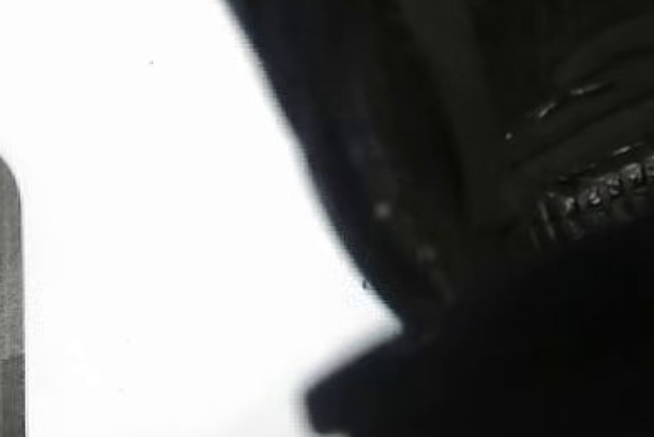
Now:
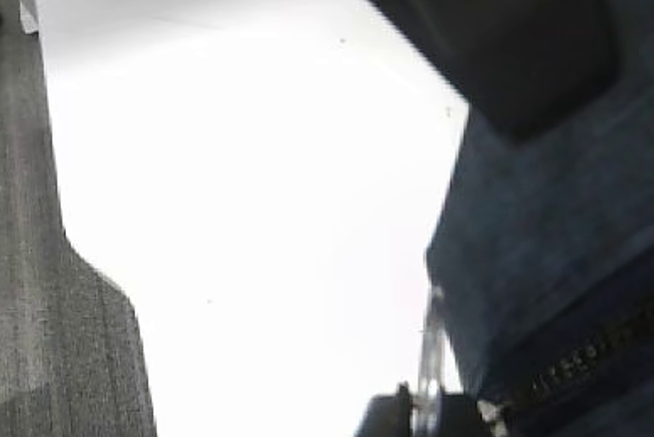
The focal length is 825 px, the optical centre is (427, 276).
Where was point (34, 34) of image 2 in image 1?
out of view
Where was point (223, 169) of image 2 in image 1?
[148, 10]
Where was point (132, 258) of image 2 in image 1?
[24, 127]
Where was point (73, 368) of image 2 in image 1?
hidden
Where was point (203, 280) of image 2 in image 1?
[105, 152]
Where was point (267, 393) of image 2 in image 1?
[168, 300]
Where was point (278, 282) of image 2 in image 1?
[200, 151]
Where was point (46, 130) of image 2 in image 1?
hidden
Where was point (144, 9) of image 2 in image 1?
out of view
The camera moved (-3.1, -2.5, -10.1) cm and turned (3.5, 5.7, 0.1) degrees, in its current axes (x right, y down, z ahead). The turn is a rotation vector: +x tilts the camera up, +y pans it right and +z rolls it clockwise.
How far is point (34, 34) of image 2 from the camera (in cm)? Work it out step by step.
Same point in image 1: out of view, so can't triangulate
Estimated depth ≈ 182.8 cm
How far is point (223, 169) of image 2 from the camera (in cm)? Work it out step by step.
Same point in image 1: (148, 10)
Lens distortion: small
Without the rotation = (148, 10) rotated by (-3.5, -5.7, -0.1) degrees = (59, 56)
Disparity in x = 59 − 223 = -164 px
Pixels from centre = 59 − 427 = -368 px
Depth = (focal length × move right − pixels from centre × move ahead) ÷ disparity = (825 × (-3.1) − (-368) × (-10.1)) ÷ (-164) = (-2557.5 − 3716.8) ÷ (-164) = -6274.3 ÷ (-164) = 38.3 cm
